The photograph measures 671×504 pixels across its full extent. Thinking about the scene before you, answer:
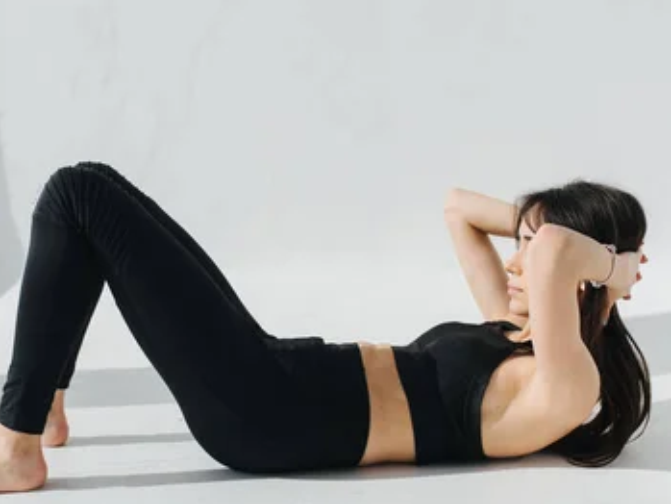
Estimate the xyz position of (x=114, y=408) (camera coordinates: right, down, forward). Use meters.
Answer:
(-0.43, 0.30, 2.54)

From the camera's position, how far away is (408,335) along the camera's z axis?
3.22m

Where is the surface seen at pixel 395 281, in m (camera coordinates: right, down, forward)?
(0.17, 0.09, 3.82)

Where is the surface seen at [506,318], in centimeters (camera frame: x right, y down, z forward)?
(29, 11, 222)

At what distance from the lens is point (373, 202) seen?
400 centimetres

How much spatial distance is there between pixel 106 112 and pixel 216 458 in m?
2.21

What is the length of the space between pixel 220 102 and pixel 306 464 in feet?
7.19

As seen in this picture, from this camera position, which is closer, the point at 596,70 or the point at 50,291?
the point at 50,291

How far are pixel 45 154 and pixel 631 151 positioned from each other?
5.85 feet

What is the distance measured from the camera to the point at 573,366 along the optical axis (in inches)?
73.2

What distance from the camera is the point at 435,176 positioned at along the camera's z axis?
400 cm

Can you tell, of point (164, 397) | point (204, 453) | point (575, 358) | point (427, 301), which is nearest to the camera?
point (575, 358)

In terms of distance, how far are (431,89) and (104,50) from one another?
101 cm

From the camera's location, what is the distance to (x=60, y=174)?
195 centimetres

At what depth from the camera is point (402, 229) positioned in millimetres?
3992

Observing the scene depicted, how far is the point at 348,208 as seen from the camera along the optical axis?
4001 millimetres

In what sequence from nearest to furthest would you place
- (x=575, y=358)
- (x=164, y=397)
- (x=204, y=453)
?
1. (x=575, y=358)
2. (x=204, y=453)
3. (x=164, y=397)

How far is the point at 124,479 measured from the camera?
2029mm

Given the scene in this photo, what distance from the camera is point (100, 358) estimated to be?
120 inches

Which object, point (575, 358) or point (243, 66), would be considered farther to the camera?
point (243, 66)

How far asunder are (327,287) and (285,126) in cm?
57

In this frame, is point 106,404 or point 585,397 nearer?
point 585,397

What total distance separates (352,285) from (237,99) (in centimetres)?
71
